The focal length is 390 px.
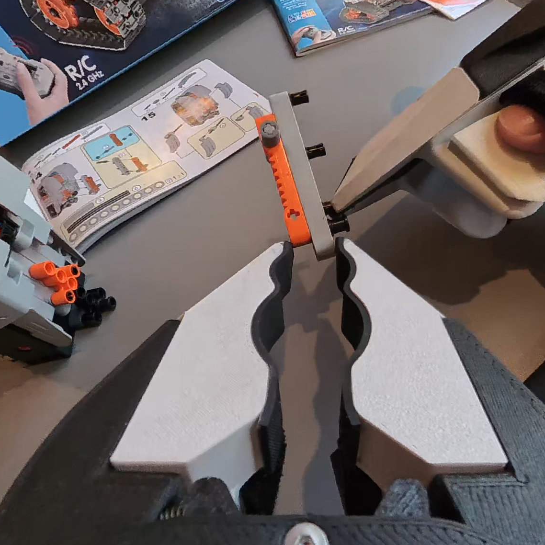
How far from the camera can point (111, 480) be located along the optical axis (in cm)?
6.5

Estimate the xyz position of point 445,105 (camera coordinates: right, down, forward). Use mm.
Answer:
(61, -58, 130)

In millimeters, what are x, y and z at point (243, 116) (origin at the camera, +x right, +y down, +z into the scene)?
(-20, -120, 305)

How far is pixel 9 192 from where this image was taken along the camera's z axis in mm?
189

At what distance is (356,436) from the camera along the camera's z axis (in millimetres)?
69

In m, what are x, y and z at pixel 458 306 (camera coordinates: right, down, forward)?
(0.094, 0.017, 0.183)

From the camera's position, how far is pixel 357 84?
0.962 ft

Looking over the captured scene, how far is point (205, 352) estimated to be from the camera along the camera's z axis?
88 mm

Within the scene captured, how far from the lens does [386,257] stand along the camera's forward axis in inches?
8.24

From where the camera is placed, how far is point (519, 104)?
127 mm

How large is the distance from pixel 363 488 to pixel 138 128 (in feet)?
1.009

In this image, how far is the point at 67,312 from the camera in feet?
0.747

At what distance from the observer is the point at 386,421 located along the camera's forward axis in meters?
0.068
